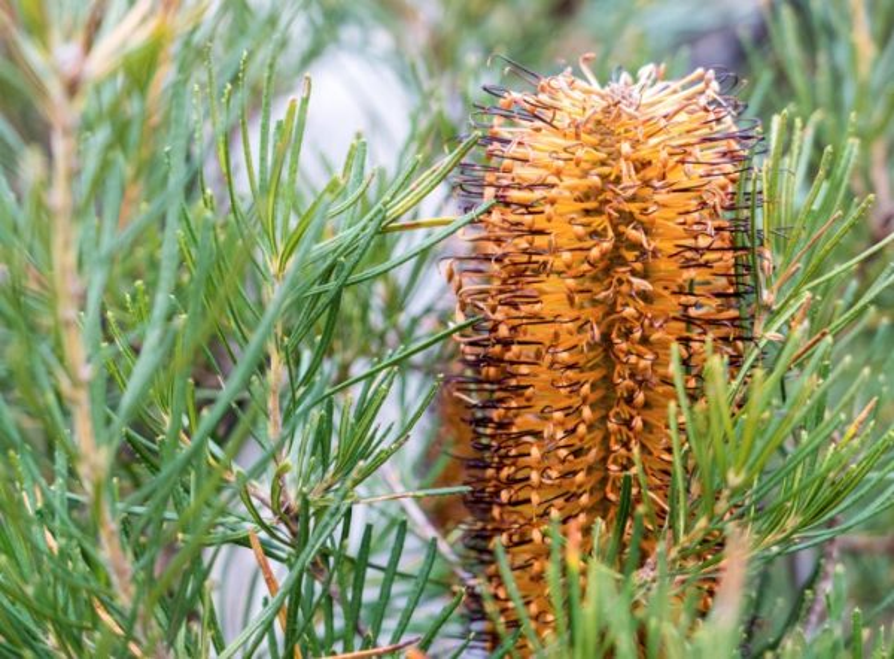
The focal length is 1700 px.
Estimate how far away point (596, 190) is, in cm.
36.2
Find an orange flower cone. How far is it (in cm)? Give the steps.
Position in the image: (589, 301)
Edge pixels: (513, 623), (647, 69)
Size in the image = sqrt((647 - 513)^2 + (623 - 69)^2) = 570 px
Actual size: about 12.2 cm
Distance = focal length * actual size / size in the image = 1700 * 12.2 / 570 = 36.4 cm
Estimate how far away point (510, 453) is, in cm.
37.5
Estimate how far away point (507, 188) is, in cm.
36.9
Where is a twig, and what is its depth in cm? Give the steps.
Position in the image: (426, 527)
Edge pixels: (382, 468), (471, 585)
Size in the image = sqrt((471 - 382)^2 + (585 - 468)^2) = 147 px
Actual size: about 3.9 cm
Distance = focal length * actual size / size in the image = 1700 * 3.9 / 147 = 45.1 cm
